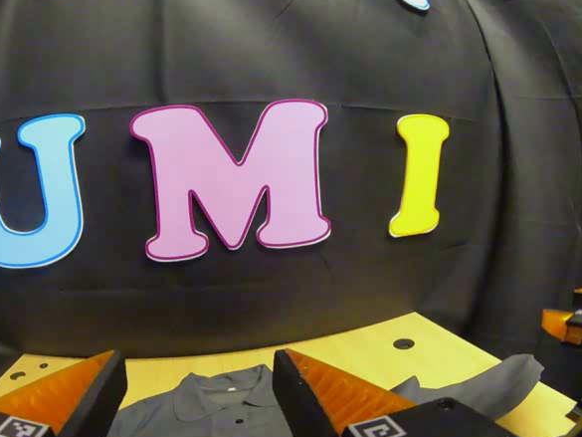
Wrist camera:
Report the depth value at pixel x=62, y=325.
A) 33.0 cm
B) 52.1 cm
B

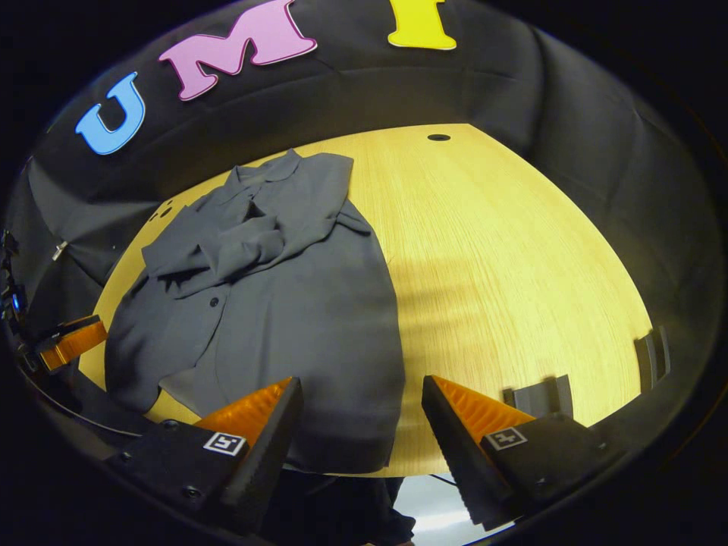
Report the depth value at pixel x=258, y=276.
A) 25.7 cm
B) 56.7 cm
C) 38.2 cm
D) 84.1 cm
A

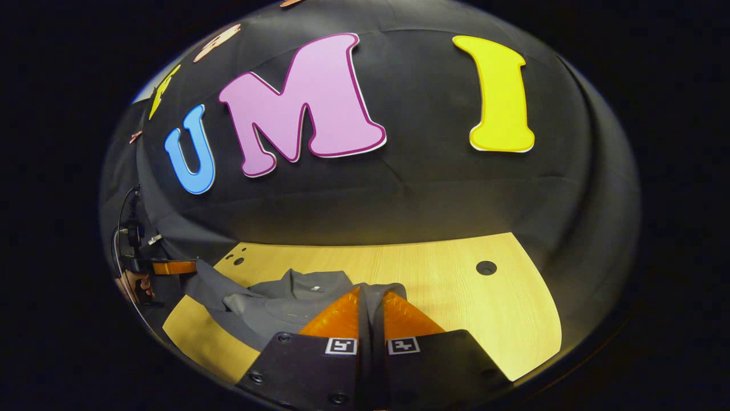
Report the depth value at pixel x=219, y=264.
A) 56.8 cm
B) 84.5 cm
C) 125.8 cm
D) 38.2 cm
A

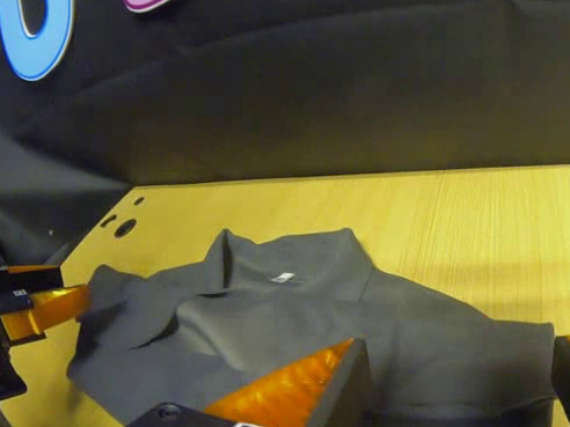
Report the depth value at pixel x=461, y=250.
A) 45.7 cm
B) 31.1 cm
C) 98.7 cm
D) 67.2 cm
B

